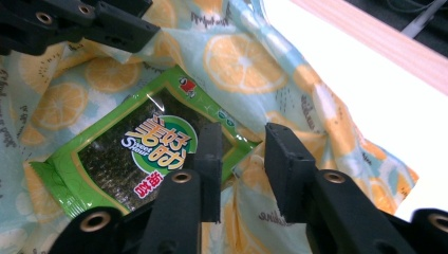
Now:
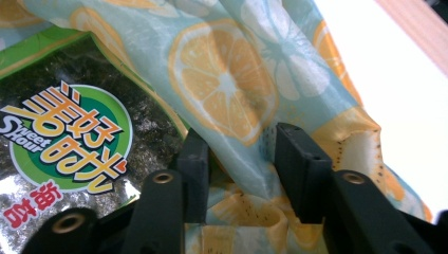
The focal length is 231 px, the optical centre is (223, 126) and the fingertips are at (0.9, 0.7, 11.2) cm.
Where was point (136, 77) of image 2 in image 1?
[195, 107]
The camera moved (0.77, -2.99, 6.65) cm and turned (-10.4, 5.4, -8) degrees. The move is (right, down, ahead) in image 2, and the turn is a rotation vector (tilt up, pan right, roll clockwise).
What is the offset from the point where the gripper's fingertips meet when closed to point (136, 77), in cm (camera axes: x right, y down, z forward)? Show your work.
Match in image 1: (195, 107)
Lens distortion: small
With the camera's turn undone = (195, 107) rotated by (10.4, -5.4, 8) degrees = (177, 58)
Disparity in x = 177 - 136 = 41 px
Pixels from centre = 177 - 223 = -46 px
Depth = (focal length * move right - pixels from centre * move ahead) / disparity = (231 * 0.77 - (-46) * 6.65) / 41 = (177.87 - (-305.9)) / 41 = 483.77 / 41 = 11.8 cm
Right of the camera = (x - centre x) * depth / focal length = (136 - 223) * 11.8 / 231 = -4.4 cm
Down from the camera = (y - centre y) * depth / focal length = (77 - 126) * 11.8 / 231 = -2.5 cm
Offset = (right, down, depth) - fingertips = (-4.4, -2.5, 11.8) - (0.9, 0.7, 11.2) = (-5.3, -3.2, 0.6) cm
Between the fingers? no
